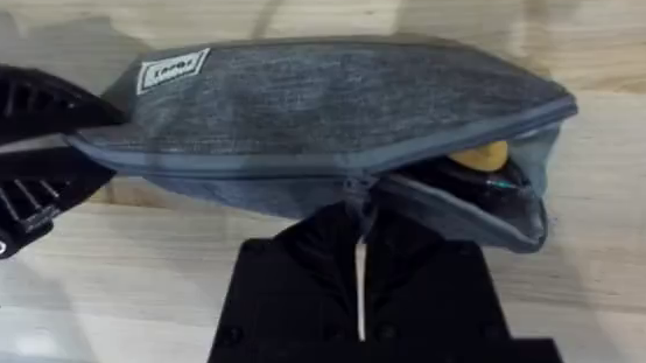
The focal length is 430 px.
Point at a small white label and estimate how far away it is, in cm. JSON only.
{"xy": [163, 70], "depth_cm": 20.4}
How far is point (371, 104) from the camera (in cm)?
19.5
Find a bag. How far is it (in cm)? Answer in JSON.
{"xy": [283, 127], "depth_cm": 19.7}
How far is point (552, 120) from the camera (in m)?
0.19
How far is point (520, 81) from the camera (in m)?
0.20
